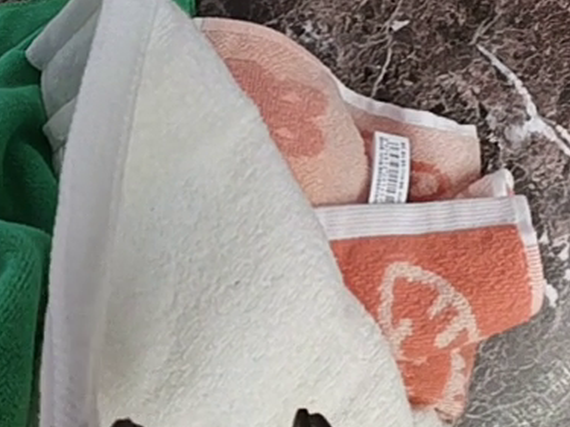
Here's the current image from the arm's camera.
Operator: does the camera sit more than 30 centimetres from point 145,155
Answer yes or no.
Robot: No
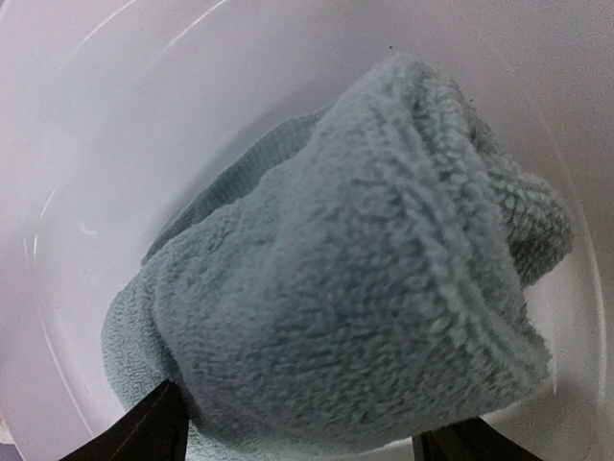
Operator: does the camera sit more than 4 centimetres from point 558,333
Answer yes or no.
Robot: Yes
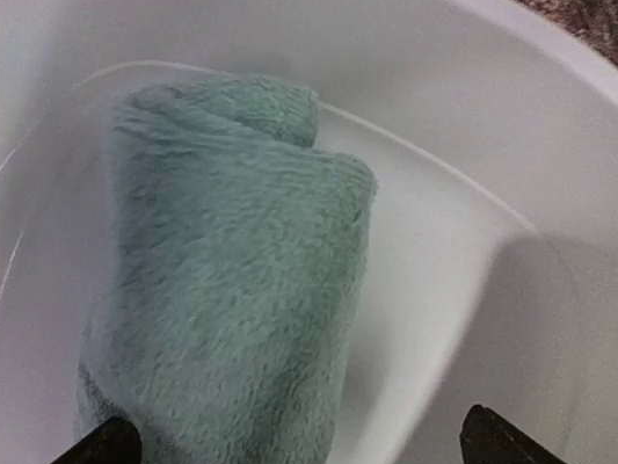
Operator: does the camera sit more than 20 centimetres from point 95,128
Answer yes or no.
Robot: No
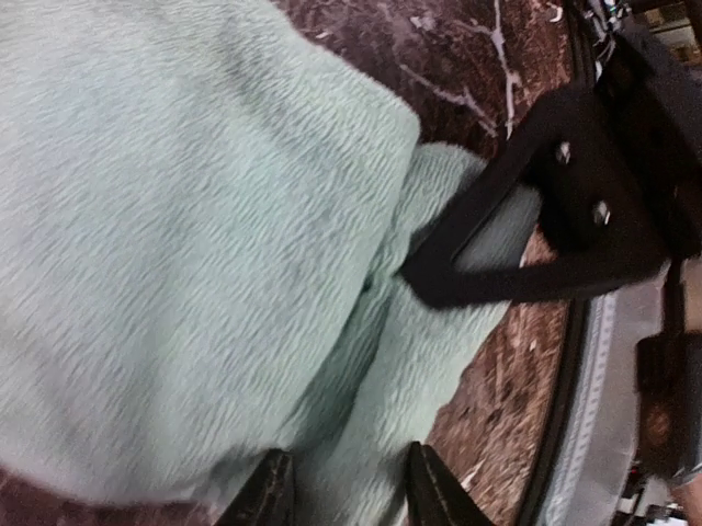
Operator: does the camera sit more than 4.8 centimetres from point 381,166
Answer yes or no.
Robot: Yes
